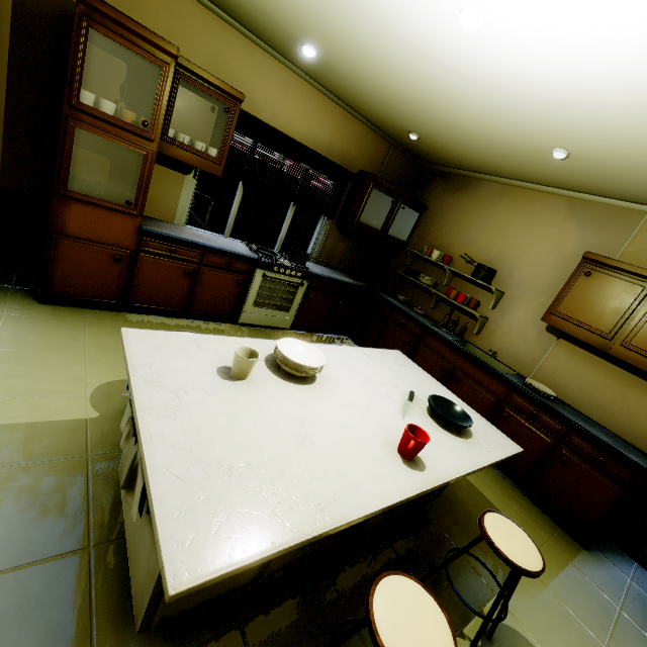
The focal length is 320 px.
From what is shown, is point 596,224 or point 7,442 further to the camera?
point 596,224

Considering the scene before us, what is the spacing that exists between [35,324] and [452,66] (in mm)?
3573

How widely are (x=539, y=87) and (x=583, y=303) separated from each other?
1.95 meters

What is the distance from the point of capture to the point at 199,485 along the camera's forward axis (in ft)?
3.09

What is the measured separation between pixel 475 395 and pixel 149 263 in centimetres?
355

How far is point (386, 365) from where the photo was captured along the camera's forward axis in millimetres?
2395

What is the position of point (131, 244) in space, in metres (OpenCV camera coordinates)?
(-1.71, -0.71, 2.88)

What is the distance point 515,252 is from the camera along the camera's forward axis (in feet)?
12.7

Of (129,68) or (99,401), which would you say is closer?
(99,401)

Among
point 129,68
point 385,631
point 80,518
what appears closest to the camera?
point 385,631

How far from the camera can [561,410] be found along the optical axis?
2.95 m

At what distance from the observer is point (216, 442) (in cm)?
111

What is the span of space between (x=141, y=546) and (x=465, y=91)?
11.0 ft

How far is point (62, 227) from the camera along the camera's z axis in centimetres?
257

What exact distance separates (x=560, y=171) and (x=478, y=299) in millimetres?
1577

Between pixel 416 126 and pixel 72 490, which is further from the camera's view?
pixel 416 126

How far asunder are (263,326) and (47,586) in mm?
3034

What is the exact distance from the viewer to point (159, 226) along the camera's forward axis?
10.1ft

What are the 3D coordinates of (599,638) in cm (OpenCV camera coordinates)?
(170, 193, 199)

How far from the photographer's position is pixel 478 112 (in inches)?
106

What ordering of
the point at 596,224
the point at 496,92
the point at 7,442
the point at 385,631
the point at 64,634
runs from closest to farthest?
the point at 385,631
the point at 64,634
the point at 7,442
the point at 496,92
the point at 596,224

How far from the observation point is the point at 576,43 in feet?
5.21

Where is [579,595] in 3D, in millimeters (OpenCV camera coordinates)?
(1764, 1875, 2227)
